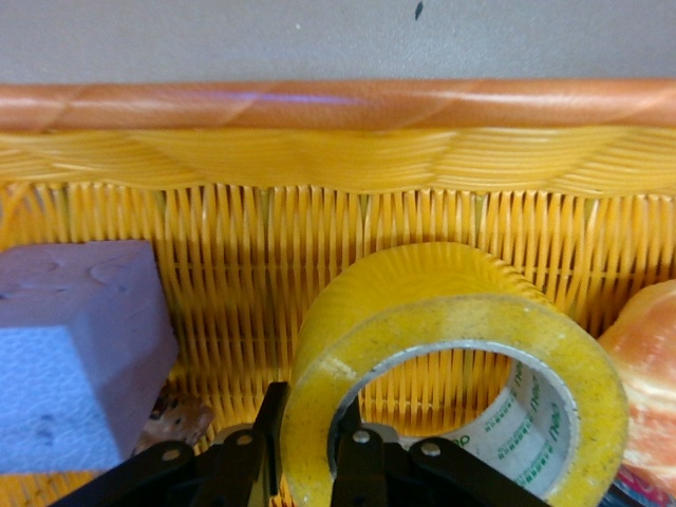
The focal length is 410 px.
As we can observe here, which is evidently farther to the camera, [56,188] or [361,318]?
[56,188]

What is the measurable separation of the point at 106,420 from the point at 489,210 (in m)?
0.157

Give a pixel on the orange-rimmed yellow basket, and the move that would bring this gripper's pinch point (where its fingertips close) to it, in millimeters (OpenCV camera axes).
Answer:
(339, 106), offset (11, -93, -72)

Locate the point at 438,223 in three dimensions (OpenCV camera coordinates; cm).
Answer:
(4.0, -1.3, 16.7)

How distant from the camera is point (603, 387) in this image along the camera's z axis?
116mm

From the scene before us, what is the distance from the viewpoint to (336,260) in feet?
0.566

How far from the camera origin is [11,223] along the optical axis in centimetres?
16.6

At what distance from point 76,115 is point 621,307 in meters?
0.209

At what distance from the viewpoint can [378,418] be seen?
0.199 m

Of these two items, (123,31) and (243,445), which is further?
(123,31)

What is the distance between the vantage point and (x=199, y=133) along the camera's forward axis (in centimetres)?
9.9

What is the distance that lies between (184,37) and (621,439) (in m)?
0.202

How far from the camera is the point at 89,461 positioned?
0.437 ft

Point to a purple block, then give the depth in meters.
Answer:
[73, 350], 0.118 meters

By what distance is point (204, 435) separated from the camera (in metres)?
0.187

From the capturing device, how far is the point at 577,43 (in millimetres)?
150

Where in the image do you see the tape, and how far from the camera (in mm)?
(454,317), 109 mm

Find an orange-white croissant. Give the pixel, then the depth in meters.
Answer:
[649, 371], 0.149 meters

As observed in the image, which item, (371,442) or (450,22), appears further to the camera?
(450,22)

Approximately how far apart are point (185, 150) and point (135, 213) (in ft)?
0.217

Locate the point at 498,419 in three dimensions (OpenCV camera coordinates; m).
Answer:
(0.067, 0.070, 0.172)
